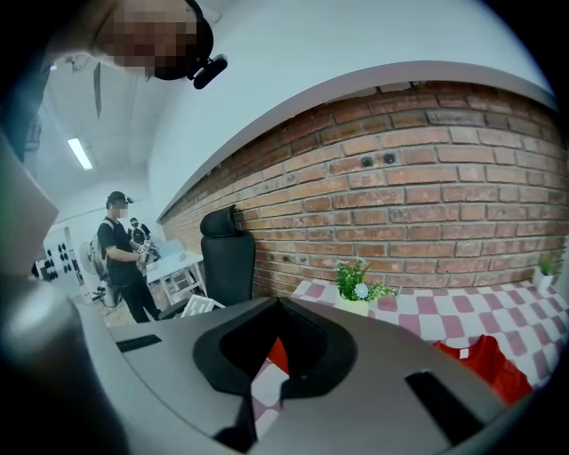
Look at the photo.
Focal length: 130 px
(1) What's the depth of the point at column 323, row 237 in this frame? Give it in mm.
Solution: Around 511 mm.
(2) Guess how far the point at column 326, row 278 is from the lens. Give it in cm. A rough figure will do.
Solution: Approximately 55 cm.
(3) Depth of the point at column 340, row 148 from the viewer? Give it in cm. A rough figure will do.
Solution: Its depth is about 39 cm.
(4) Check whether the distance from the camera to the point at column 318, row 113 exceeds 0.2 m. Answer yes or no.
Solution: Yes
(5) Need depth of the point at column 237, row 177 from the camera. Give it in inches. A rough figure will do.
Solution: Estimated at 28 in.
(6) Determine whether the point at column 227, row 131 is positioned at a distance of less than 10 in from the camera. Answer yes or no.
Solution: No
